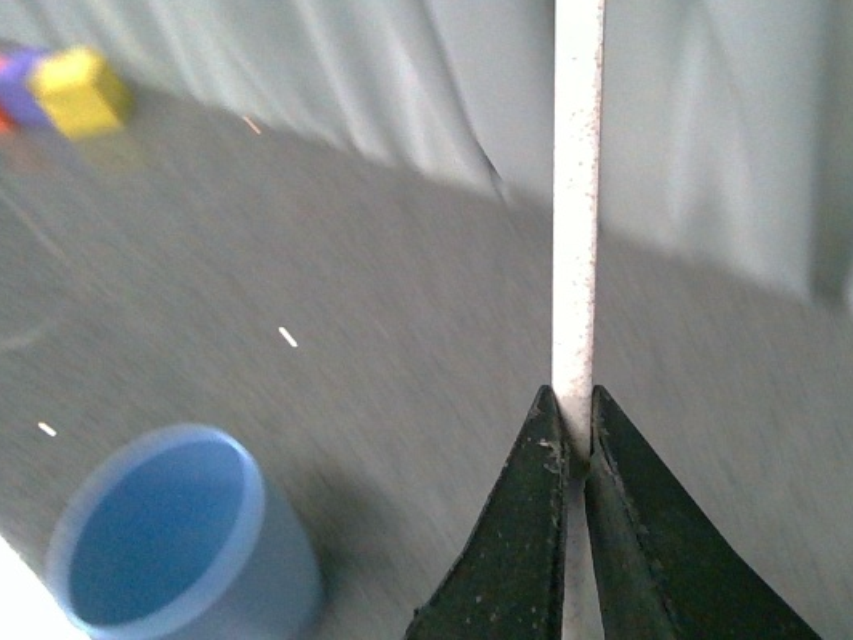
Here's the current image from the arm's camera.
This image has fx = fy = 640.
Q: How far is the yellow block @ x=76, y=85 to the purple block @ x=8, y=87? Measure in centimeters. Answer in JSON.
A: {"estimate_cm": 10.6}
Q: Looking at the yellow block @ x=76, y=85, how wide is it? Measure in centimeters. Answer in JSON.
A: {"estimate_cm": 8.9}
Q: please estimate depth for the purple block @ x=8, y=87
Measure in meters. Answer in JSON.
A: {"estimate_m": 0.760}
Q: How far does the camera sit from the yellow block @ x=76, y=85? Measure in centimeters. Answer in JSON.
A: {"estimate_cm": 72.9}
